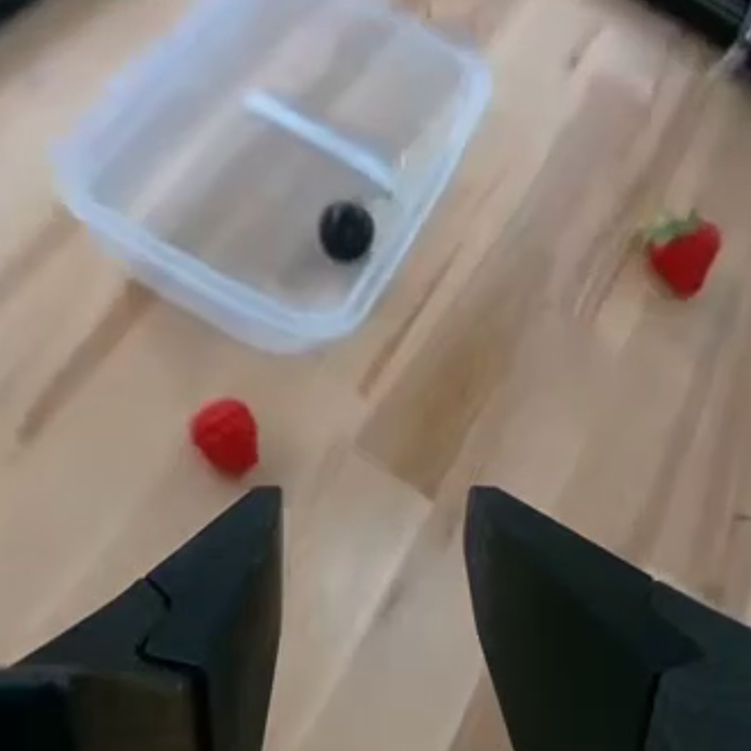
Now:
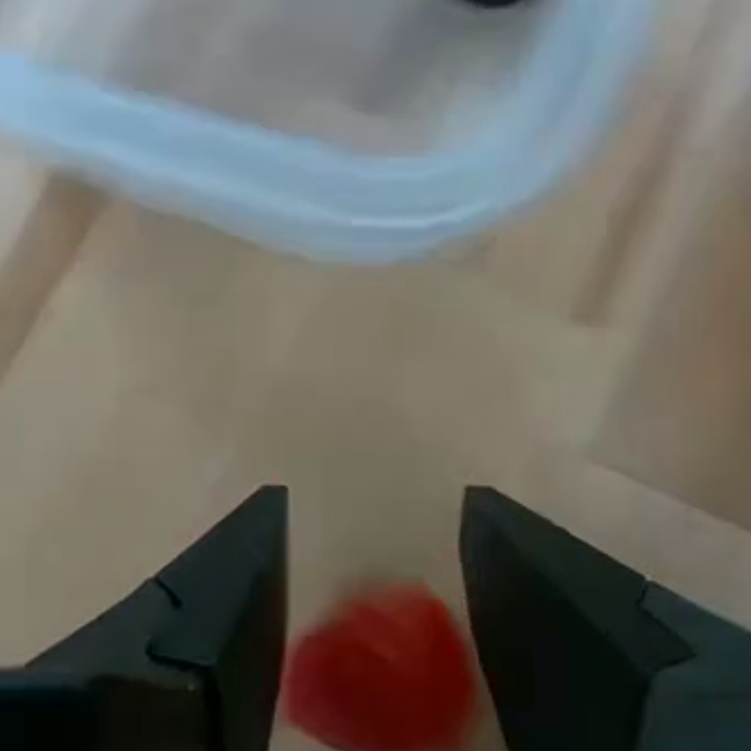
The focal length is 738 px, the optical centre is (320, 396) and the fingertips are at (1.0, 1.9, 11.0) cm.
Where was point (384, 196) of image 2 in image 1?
[285, 325]
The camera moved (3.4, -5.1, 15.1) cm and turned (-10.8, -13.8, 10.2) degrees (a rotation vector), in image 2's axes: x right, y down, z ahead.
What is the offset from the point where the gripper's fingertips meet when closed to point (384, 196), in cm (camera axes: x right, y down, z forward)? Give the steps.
Same point in image 1: (285, 325)
Lens distortion: small
Corrected for the turn = (285, 325) rotated by (10.8, 13.8, -10.2) degrees = (440, 169)
Disparity in x = 440 − 384 = 56 px
Pixels from centre = 440 − 320 = 120 px
Depth = (focal length × move right − pixels from centre × move ahead) ÷ disparity = (738 × 3.4 − 120 × 15.1) ÷ 56 = (2509.2 − 1812) ÷ 56 = 697.2 ÷ 56 = 12.5 cm
Right of the camera = (x − centre x) × depth ÷ focal length = (384 − 320) × 12.5 ÷ 738 = 1.1 cm
Down from the camera = (y − centre y) × depth ÷ focal length = (196 − 396) × 12.5 ÷ 738 = -3.4 cm
From the fingertips = (right, down, depth) − fingertips = (1.1, -3.4, 12.5) − (1.0, 1.9, 11.0) = (0.1, -5.3, 1.5) cm
Between the fingers? no
